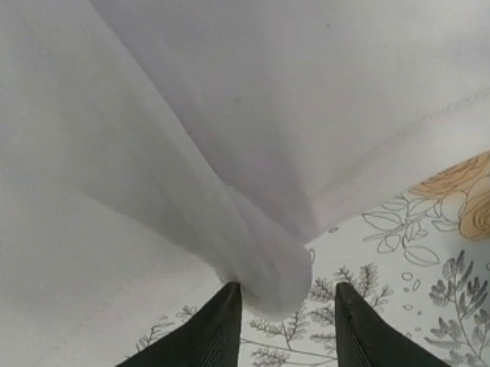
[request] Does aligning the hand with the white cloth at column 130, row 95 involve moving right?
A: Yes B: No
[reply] B
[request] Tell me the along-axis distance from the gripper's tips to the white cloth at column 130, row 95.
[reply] 19 mm.
